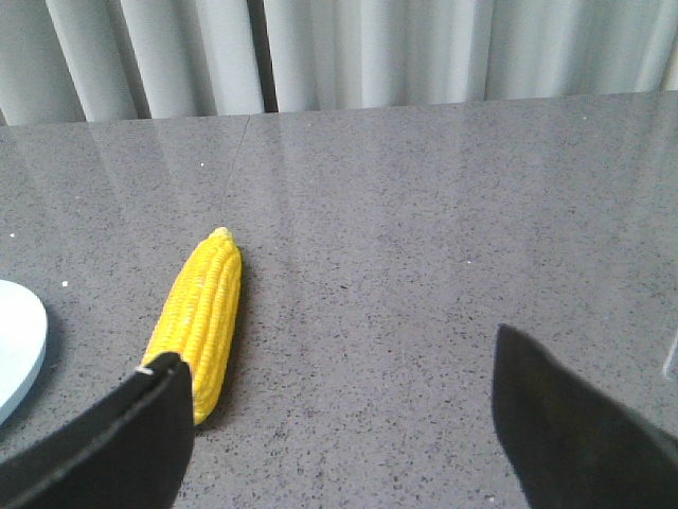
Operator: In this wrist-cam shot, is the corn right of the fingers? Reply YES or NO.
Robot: NO
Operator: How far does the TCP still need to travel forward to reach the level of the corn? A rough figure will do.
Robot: The corn: 19 centimetres.
